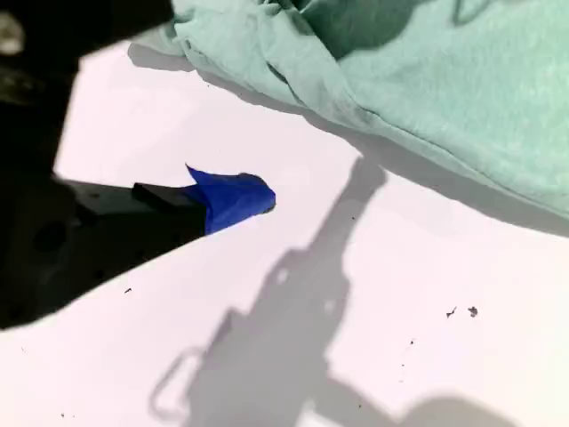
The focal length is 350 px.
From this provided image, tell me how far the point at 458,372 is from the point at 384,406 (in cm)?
2.6

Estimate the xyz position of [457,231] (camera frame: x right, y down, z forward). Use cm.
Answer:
(5.5, 0.4, 11.2)

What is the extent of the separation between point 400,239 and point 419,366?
4.1 cm

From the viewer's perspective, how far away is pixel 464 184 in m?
0.113

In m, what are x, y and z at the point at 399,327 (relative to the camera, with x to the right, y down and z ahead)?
(0.037, 0.036, 0.115)

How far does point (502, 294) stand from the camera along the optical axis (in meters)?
0.102

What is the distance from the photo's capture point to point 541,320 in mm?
96

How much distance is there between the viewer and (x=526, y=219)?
0.102 m

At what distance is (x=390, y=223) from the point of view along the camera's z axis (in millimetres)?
123

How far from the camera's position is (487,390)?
9.9 centimetres

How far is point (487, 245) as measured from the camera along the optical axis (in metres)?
0.106

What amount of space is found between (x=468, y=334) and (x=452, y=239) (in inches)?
1.15

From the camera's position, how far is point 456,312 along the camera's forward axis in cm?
10.8

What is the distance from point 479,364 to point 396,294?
0.031 metres

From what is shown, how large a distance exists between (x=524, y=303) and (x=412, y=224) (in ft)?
0.129

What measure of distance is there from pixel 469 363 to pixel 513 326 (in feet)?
0.054

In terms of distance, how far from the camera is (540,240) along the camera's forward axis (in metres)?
0.100

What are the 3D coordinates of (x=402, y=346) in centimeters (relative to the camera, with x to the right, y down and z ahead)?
(3.7, 4.2, 11.3)
